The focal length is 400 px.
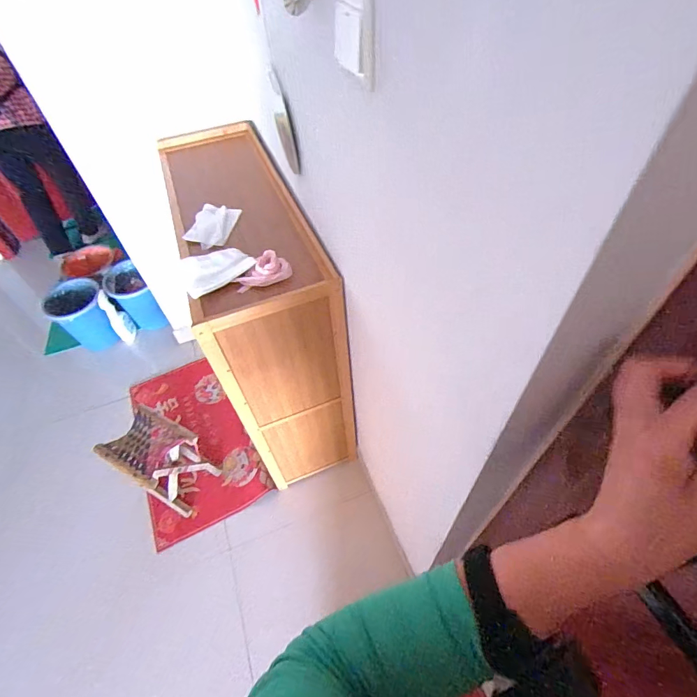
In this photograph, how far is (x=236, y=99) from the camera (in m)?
1.697

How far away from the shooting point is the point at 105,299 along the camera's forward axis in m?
1.801

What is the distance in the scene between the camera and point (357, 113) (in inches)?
33.89

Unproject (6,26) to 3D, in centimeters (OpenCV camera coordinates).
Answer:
(-86.1, -81.0, 99.8)

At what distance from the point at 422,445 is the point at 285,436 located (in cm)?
42.9

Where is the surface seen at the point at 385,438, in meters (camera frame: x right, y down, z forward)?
(0.123, 0.298, 1.305)

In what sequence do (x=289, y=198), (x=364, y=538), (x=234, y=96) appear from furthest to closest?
1. (x=234, y=96)
2. (x=364, y=538)
3. (x=289, y=198)

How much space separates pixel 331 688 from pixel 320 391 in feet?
2.815

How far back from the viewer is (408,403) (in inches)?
47.90

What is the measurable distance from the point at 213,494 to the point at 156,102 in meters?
1.462

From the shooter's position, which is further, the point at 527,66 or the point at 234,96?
the point at 234,96

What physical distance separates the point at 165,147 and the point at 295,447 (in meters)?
1.077

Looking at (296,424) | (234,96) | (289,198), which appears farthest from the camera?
(234,96)

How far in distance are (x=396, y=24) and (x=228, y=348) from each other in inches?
30.14

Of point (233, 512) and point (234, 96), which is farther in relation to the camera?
point (234, 96)

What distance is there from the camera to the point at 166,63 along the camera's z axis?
1.467 meters

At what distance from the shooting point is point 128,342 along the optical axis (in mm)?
1982

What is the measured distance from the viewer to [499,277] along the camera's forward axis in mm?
1041

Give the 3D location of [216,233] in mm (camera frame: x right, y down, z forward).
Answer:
(-328, -286, 986)

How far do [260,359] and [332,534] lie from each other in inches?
31.87

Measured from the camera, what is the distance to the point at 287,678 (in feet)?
0.882

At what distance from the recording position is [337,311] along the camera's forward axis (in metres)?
0.916

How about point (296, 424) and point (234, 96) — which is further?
point (234, 96)
